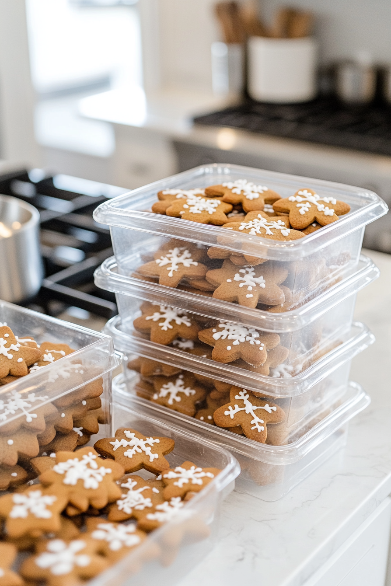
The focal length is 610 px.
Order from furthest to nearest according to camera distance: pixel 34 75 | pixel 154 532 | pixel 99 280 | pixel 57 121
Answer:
pixel 57 121
pixel 34 75
pixel 99 280
pixel 154 532

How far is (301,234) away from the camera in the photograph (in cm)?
67

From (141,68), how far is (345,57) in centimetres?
116

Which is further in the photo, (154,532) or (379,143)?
(379,143)

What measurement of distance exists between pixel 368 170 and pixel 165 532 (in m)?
1.77

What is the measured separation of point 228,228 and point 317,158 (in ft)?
5.22

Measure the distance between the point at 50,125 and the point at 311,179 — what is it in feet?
12.5

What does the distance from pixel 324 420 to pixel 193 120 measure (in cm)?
197

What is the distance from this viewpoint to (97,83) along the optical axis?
16.5 feet

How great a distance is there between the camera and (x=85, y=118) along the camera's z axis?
9.21ft

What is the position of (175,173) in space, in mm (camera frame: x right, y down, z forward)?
(-86, -507, 2580)

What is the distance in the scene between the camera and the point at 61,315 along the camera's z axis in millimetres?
1062

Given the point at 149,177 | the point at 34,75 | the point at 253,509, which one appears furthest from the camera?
the point at 34,75

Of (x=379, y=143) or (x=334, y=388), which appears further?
(x=379, y=143)

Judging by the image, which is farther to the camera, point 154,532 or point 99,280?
point 99,280

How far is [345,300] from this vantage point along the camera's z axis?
2.59 feet

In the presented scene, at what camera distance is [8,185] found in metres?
1.54

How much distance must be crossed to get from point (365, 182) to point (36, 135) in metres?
2.23

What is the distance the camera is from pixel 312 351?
74 cm

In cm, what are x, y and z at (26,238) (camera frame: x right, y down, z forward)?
(-26, -8, 95)

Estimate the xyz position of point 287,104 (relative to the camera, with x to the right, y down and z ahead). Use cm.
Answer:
(41, -83, 269)

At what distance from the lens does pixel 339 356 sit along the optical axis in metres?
0.77

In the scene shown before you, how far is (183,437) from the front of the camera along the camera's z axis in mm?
666
